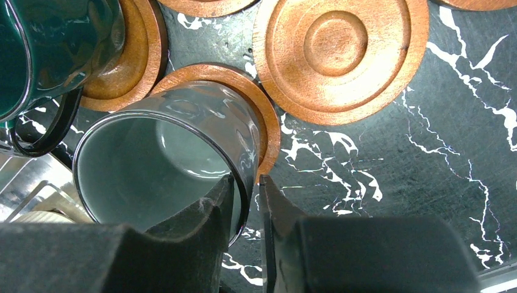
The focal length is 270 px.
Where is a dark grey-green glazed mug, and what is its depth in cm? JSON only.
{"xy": [158, 151], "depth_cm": 20.0}
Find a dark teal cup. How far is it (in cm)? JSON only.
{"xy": [61, 35], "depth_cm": 12.1}
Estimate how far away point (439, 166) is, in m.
0.209
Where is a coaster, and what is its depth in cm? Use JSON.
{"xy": [339, 49], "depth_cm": 17.6}
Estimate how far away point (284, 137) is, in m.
0.213
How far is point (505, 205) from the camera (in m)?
0.217
